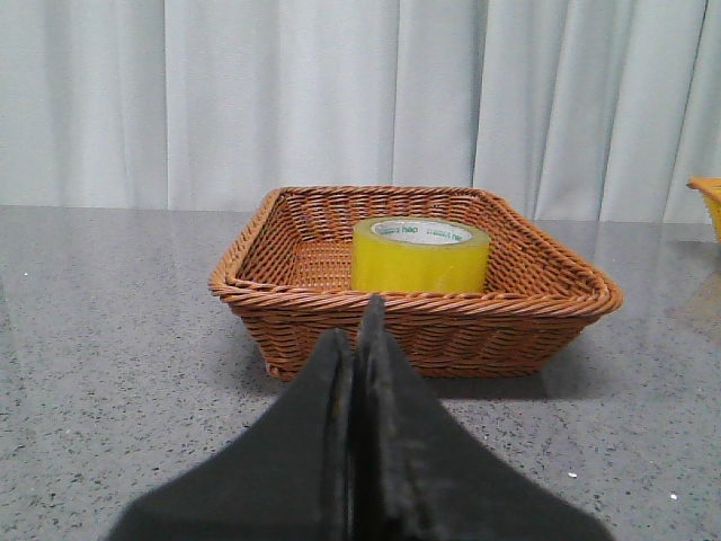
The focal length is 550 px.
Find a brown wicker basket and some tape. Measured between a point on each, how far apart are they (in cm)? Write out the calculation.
Brown wicker basket: at (337, 296), depth ≈ 30.0 cm
Tape: at (419, 255), depth ≈ 39.9 cm
Offset in the image plane ≈ 5.9 cm
Depth offset = 39.9 - 30.0 = 9.9 cm
Distance = √(offset in the image plane² + depth offset²) = √(5.9² + 9.9²) = 11.5 cm
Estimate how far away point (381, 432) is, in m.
0.080
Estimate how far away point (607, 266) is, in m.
0.598
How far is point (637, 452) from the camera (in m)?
0.285
